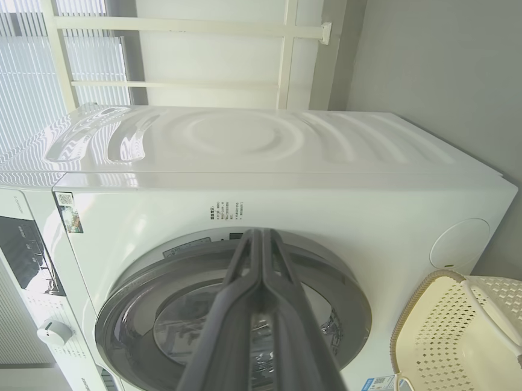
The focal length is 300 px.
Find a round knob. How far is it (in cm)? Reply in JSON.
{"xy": [53, 333], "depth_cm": 51.9}
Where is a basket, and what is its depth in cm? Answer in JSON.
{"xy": [490, 350], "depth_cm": 52.7}
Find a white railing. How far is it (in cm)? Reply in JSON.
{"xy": [287, 31], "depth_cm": 115.3}
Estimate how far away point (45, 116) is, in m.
1.321
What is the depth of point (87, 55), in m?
1.192
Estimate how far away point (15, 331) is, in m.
2.000
